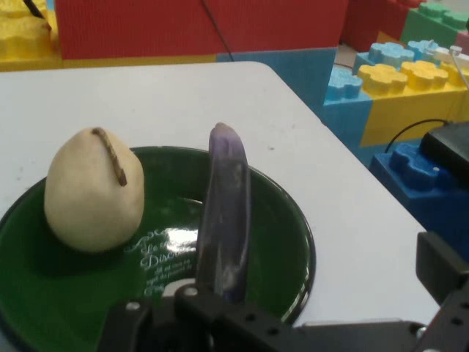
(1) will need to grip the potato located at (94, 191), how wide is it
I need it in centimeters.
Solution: approximately 6.7 centimeters
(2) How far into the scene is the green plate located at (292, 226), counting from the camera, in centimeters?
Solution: approximately 34.4 centimeters
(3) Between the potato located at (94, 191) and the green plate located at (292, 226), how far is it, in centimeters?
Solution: approximately 14.9 centimeters
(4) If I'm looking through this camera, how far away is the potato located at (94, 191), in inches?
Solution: approximately 11.6 inches
